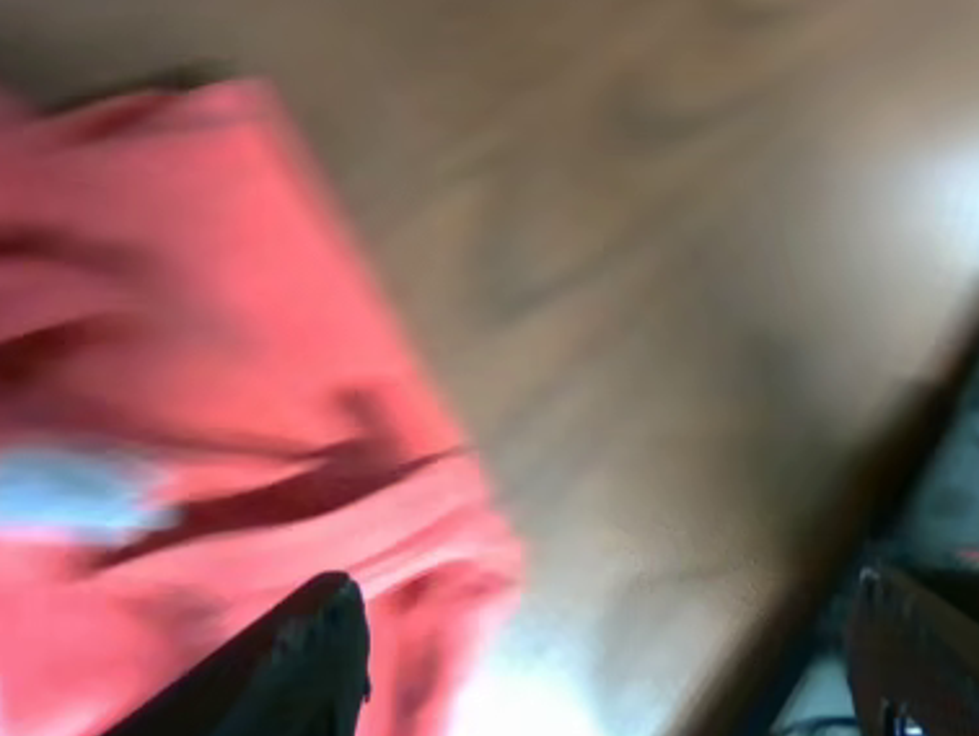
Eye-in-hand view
remaining end effector advance to the red cloth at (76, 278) - 144 millimetres
the red cloth left-right relation to gripper - left
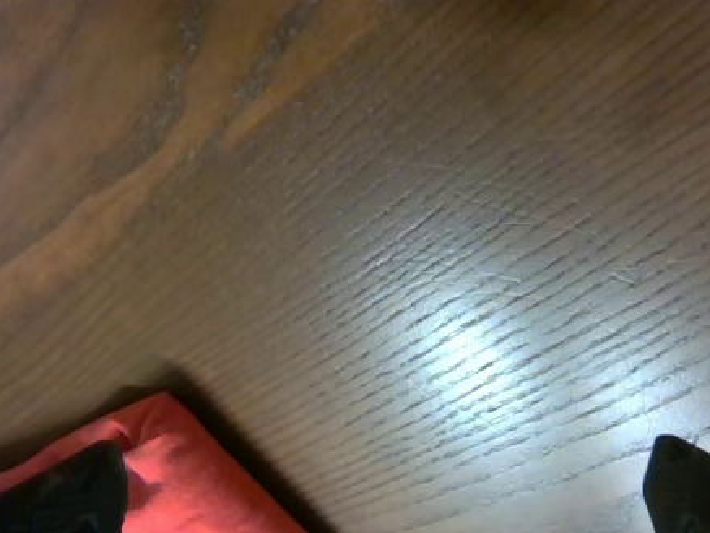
remaining end effector advance to the red cloth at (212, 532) - 65 millimetres
the red cloth left-right relation to gripper - left
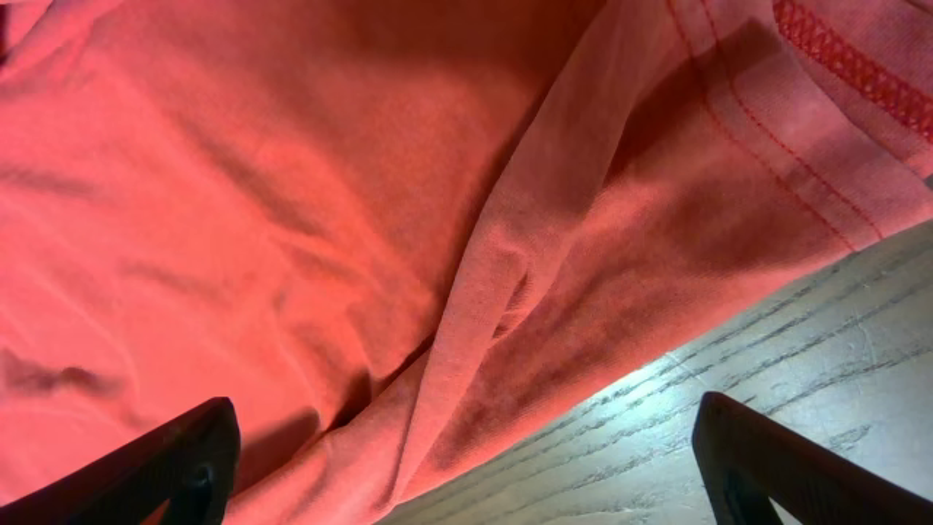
remaining end effector advance to the red cloth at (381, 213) - 80 millimetres
the red cloth left-right relation to gripper - left
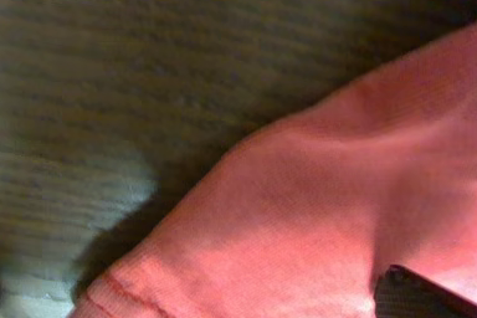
remaining end effector advance to the red cloth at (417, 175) - 7 millimetres
the red cloth left-right relation to gripper - right
